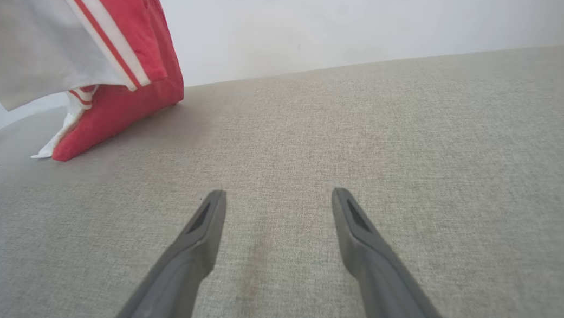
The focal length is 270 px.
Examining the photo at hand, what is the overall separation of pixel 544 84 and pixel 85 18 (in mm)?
360

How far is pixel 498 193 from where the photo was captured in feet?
0.462

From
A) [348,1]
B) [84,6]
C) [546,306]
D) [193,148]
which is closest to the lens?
[546,306]

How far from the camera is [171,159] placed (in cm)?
22.9

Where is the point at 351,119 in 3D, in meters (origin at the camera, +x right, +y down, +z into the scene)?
(0.058, -0.032, 0.225)

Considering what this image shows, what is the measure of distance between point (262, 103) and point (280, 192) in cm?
13.9

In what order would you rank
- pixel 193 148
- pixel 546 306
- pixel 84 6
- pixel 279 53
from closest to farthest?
pixel 546 306 < pixel 84 6 < pixel 193 148 < pixel 279 53

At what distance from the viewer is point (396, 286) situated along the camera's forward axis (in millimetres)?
65

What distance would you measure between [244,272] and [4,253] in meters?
0.193

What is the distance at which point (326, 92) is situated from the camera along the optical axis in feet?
0.930

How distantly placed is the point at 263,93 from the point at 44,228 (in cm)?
23.4

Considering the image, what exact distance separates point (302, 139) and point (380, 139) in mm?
59

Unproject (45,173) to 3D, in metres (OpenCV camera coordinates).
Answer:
(-0.230, 0.014, 0.257)

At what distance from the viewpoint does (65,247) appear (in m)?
0.175

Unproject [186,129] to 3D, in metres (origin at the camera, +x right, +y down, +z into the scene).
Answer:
(-0.095, -0.029, 0.270)

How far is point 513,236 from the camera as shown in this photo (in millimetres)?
121

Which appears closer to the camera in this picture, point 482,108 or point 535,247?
point 535,247

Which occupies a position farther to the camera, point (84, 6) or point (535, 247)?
point (84, 6)

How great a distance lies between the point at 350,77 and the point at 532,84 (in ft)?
0.541

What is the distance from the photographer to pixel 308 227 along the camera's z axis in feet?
0.487

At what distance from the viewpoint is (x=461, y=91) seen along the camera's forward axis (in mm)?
233

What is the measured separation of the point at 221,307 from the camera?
124 millimetres
